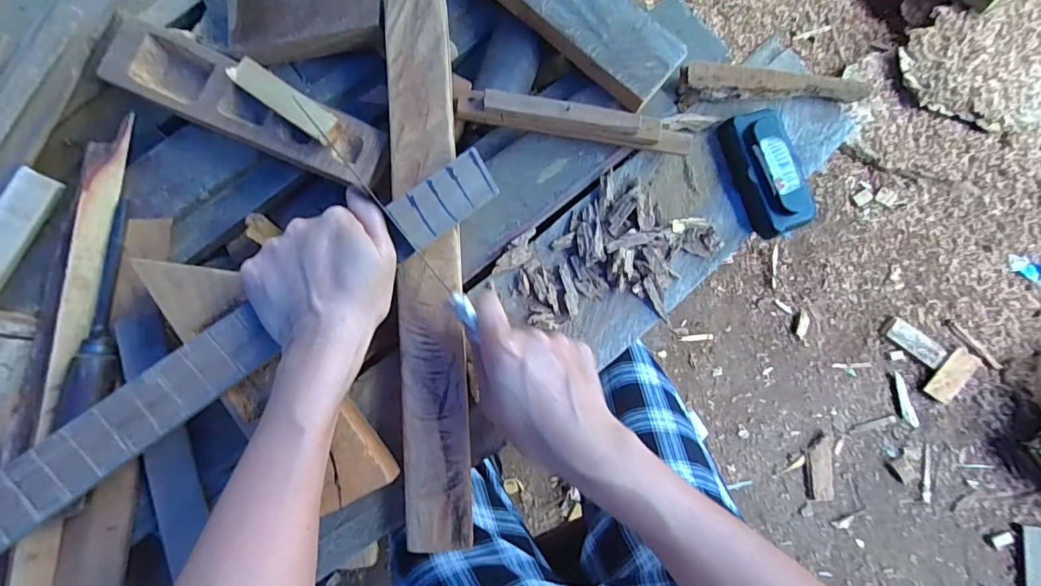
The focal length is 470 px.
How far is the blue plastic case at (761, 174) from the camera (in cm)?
39.2
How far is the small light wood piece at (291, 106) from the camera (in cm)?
37.6
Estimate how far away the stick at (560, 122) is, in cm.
37.7
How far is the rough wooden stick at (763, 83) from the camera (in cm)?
40.3
